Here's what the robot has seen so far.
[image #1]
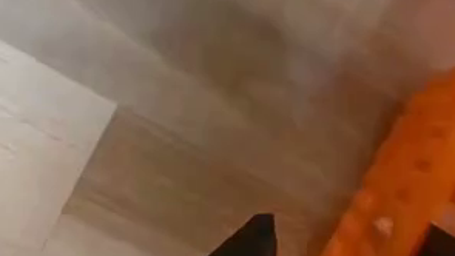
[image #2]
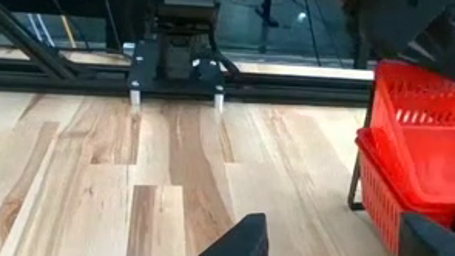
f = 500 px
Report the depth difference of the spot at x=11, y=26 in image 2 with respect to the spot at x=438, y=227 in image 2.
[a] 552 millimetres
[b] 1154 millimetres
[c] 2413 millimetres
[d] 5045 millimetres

a

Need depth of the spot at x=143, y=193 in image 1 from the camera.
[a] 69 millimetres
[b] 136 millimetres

b

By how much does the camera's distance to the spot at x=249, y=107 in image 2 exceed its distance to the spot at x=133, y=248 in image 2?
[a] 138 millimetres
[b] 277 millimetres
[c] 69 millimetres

b

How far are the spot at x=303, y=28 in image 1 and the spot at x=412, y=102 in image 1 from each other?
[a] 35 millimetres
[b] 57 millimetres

a

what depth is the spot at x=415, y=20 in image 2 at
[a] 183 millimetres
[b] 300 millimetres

b

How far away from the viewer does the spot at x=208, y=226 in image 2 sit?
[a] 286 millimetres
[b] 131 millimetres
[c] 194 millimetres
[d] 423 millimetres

d

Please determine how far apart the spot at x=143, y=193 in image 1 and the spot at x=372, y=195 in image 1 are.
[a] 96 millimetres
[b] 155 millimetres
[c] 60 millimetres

c

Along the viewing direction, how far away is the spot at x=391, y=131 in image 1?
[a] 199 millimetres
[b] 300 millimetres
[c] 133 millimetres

c

